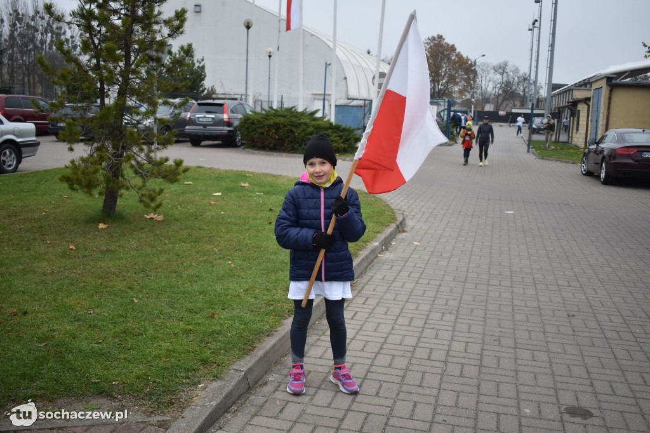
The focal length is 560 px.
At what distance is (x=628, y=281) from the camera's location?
6.85m

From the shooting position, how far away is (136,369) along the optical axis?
3.79m

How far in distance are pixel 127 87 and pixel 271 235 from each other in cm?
274

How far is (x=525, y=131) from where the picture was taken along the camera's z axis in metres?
58.0

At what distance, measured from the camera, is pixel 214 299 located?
5219mm

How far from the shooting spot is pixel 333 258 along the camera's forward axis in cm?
388

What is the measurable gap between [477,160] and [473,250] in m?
16.4

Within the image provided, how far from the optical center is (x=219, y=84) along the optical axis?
49.2 meters

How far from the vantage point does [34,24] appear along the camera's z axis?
44969 millimetres

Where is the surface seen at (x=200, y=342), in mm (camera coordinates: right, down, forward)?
(-954, 968, 4312)

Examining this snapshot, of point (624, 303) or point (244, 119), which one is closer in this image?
point (624, 303)

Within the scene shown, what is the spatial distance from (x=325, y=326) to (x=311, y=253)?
5.29 feet

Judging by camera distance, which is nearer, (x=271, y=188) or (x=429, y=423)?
(x=429, y=423)

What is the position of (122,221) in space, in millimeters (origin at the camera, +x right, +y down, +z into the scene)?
(-2905, 77, 8039)

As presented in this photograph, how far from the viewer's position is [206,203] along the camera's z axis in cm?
983

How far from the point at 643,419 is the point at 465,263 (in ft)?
13.3

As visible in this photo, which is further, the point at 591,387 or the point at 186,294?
the point at 186,294

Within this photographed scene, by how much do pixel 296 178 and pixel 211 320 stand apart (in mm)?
9705

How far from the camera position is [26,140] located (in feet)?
44.9

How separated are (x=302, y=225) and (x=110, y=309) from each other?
6.78 ft

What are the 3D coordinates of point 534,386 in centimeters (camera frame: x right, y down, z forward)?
(154, 125, 412)

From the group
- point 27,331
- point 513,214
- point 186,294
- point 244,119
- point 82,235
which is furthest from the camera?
point 244,119

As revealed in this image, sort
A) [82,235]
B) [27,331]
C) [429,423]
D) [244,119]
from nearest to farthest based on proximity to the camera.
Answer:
[429,423] → [27,331] → [82,235] → [244,119]
